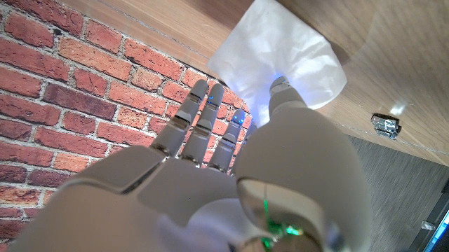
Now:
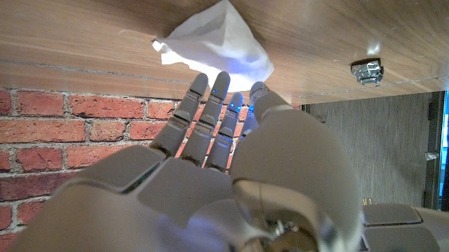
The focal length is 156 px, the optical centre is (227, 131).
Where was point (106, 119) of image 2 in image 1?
[149, 70]
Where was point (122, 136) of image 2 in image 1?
[156, 90]
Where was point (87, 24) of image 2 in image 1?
[184, 12]
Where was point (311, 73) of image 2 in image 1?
[337, 106]
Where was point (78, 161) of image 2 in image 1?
[117, 96]
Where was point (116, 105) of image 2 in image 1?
[160, 61]
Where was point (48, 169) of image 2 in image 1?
[93, 93]
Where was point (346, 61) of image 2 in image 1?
[369, 110]
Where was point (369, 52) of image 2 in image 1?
[391, 111]
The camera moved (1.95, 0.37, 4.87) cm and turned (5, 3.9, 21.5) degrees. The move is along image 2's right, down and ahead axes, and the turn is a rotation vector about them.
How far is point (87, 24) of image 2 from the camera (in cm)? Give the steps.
Match in image 1: (184, 12)
Lens distortion: small, but non-square pixels can throw off triangulation
Estimated depth ≈ 13.4 cm
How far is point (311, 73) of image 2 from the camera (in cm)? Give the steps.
Match in image 1: (337, 106)
Lens distortion: small, but non-square pixels can throw off triangulation
Estimated depth ≈ 27.3 cm
